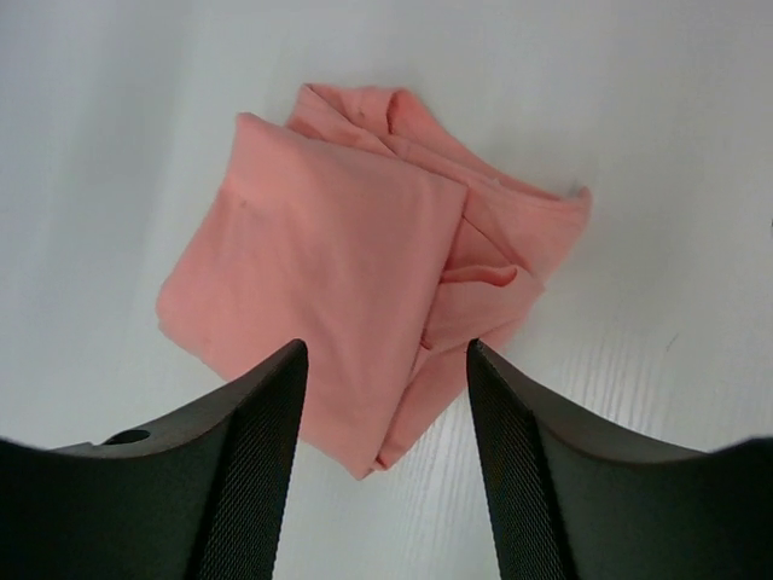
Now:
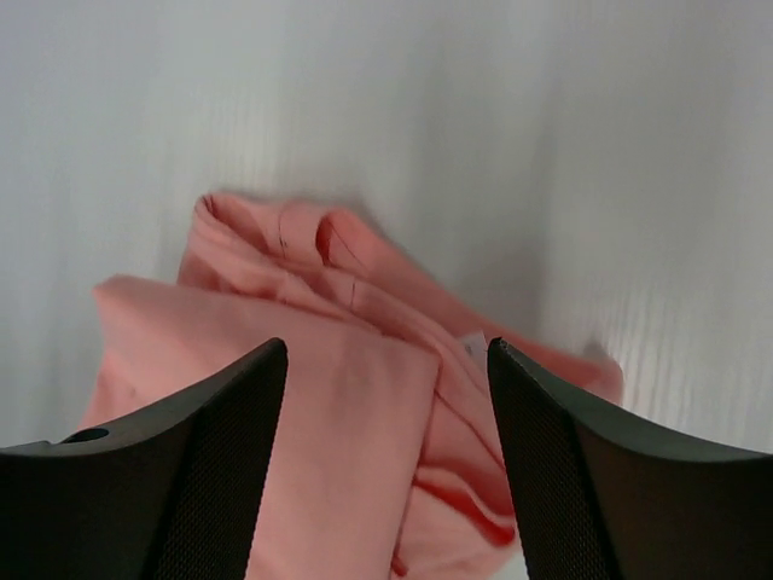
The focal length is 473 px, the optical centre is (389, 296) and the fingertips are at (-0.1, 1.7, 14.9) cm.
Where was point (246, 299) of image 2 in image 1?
[334, 144]
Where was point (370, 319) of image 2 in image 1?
[419, 164]
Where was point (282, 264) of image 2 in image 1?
[360, 125]
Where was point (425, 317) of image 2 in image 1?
[459, 165]
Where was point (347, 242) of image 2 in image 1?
[407, 116]
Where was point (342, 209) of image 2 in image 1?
[406, 91]
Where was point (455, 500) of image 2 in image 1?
[475, 277]
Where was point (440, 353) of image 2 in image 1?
[468, 184]
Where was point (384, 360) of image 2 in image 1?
[429, 187]
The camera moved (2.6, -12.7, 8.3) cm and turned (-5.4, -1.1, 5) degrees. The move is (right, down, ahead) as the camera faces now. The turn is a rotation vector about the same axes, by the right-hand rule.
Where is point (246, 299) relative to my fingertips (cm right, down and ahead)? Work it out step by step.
In image 1: (334, 144)
Lens distortion: small
With the camera's turn undone = (334, 144) rotated by (5.4, 1.1, -5) degrees = (326, 99)
Disparity in y = 99 - 299 = -200 px
Pixels from centre = 99 - 296 = -197 px
Depth = (focal length × move down - pixels from centre × move ahead) / disparity = (473 × (-12.7) - (-197) × 8.3) / (-200) = (-6007.1 - (-1635.1)) / (-200) = -4372 / (-200) = 21.9 cm
Right of the camera = (x - centre x) × depth / focal length = (246 - 389) × 21.9 / 473 = -6.6 cm
Down from the camera = (y - centre y) × depth / focal length = (299 - 296) × 21.9 / 473 = 0.1 cm
Offset = (right, down, depth) - fingertips = (-6.6, 0.1, 21.9) - (-0.1, 1.7, 14.9) = (-6.5, -1.6, 7.0) cm
Would the fingertips close on that exact spot? no
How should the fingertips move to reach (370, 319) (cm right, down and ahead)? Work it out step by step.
In image 1: (419, 164)
Lens distortion: small
With the camera's turn undone = (419, 164) rotated by (5.4, 1.1, -5) degrees = (415, 112)
Disparity in y = 112 - 319 = -207 px
Pixels from centre = 112 - 296 = -184 px
Depth = (focal length × move down - pixels from centre × move ahead) / disparity = (473 × (-12.7) - (-184) × 8.3) / (-207) = (-6007.1 - (-1527.2)) / (-207) = -4479.9 / (-207) = 21.6 cm
Right of the camera = (x - centre x) × depth / focal length = (370 - 389) × 21.6 / 473 = -0.9 cm
Down from the camera = (y - centre y) × depth / focal length = (319 - 296) × 21.6 / 473 = 1.1 cm
Offset = (right, down, depth) - fingertips = (-0.9, 1.1, 21.6) - (-0.1, 1.7, 14.9) = (-0.8, -0.6, 6.7) cm
Would the fingertips close on that exact spot? no
